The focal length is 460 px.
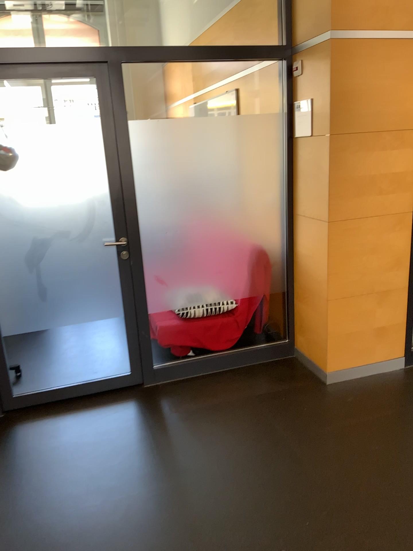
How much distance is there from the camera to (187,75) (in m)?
4.63

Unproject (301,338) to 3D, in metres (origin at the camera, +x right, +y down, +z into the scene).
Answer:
(0.69, 0.49, 3.29)

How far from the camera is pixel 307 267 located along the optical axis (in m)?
3.07

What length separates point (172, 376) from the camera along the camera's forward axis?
3158 mm

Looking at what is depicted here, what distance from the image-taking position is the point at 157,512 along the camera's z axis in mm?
2037

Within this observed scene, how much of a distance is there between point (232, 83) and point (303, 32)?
4.10ft

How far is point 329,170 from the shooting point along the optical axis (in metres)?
2.67

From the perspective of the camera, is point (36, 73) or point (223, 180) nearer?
point (36, 73)

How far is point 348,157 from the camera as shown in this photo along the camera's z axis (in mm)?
2682

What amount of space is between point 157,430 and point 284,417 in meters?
0.74

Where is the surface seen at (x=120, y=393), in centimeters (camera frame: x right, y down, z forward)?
(-57, 83, 304)

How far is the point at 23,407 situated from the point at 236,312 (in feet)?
5.07

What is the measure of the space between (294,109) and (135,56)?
40.0 inches

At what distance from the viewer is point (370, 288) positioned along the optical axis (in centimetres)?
295

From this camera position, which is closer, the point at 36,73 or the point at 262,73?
the point at 36,73

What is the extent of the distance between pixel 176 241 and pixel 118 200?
46 cm

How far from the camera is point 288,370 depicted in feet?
10.7

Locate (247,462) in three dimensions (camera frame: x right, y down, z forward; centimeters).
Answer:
(21, 98, 231)

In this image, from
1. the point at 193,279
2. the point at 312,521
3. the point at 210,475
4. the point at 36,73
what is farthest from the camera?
the point at 193,279

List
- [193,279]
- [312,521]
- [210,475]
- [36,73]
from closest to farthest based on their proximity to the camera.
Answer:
[312,521] → [210,475] → [36,73] → [193,279]

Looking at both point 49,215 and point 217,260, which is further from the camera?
point 217,260

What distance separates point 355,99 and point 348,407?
1.80m

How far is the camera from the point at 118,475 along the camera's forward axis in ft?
7.47
